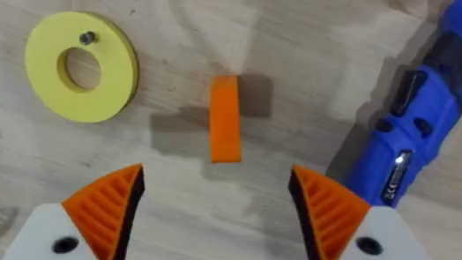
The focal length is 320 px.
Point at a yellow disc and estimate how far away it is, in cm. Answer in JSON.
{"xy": [84, 105], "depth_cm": 27.5}
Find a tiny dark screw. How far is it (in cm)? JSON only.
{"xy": [87, 38], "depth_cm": 24.1}
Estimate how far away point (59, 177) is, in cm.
32.4
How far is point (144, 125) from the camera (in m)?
0.296
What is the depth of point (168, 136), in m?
0.299
